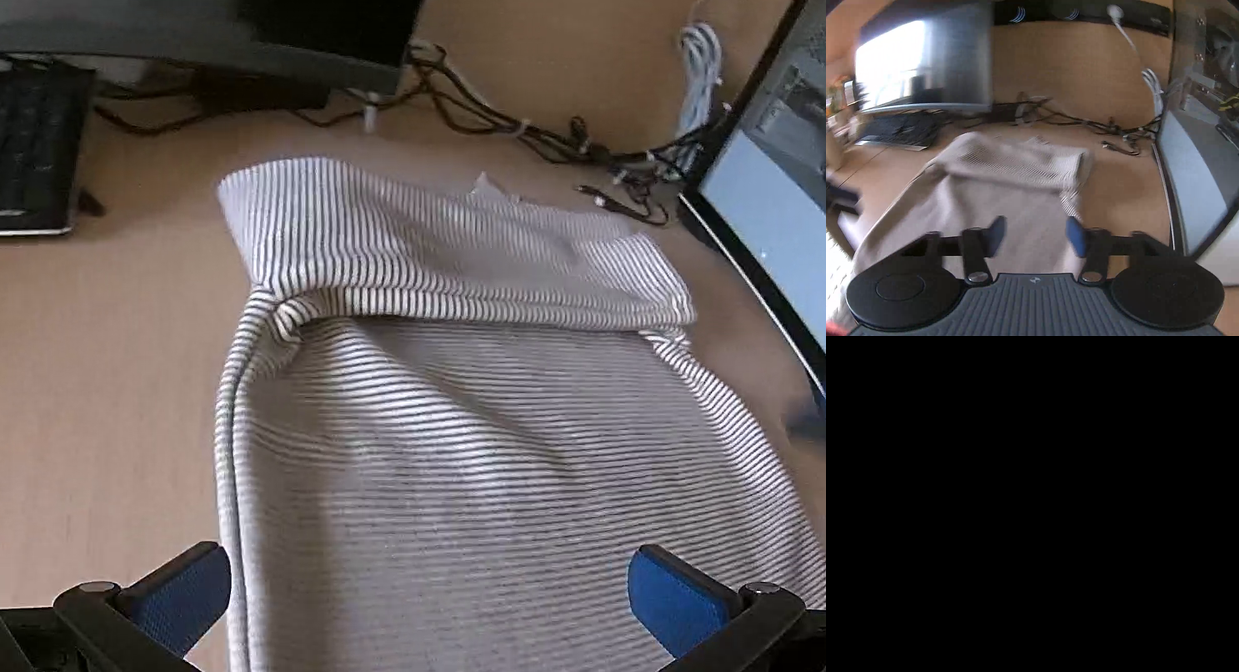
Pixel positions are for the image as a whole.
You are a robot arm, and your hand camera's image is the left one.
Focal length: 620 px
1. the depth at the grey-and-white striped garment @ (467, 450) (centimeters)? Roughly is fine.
about 28 cm
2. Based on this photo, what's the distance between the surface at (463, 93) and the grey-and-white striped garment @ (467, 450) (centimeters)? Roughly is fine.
about 37 cm
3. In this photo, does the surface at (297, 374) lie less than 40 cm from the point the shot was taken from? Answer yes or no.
yes
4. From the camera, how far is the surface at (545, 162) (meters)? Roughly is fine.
about 0.58 m
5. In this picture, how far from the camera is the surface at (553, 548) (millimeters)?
about 266 mm
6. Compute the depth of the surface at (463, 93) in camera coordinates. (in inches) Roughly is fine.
about 21 in
